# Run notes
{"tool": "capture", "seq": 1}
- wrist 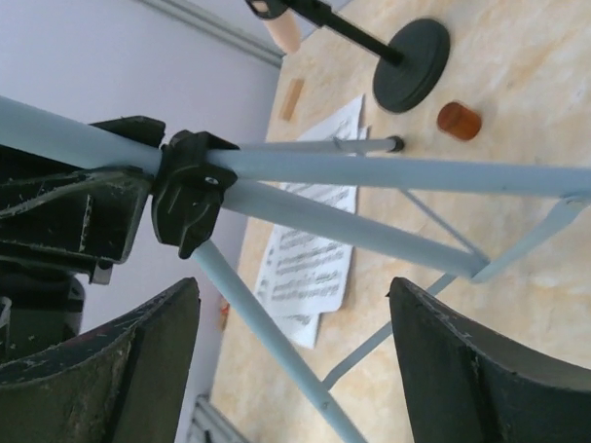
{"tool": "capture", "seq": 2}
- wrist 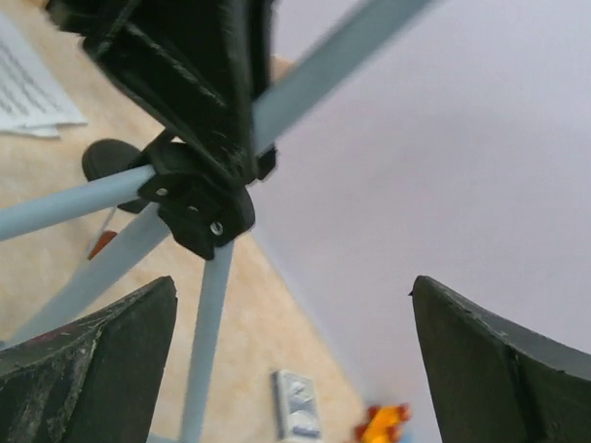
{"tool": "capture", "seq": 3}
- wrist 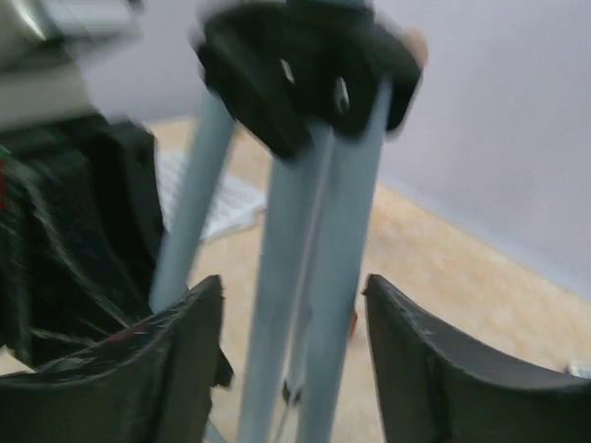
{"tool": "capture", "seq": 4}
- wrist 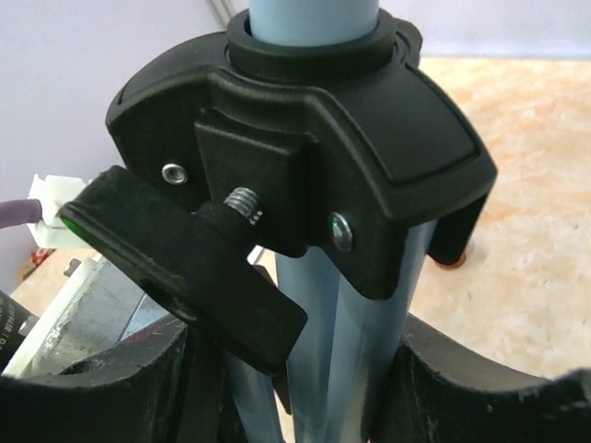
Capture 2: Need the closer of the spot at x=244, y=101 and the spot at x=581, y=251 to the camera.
spot at x=244, y=101
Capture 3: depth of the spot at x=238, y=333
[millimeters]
424
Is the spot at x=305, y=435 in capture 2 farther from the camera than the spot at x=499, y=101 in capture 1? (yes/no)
yes
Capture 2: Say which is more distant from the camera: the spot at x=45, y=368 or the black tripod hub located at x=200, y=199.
black tripod hub located at x=200, y=199
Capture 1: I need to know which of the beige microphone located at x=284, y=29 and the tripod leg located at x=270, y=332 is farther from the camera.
beige microphone
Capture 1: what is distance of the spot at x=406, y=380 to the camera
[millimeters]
125
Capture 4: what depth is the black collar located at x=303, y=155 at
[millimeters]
66
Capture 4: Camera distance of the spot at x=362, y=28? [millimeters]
67
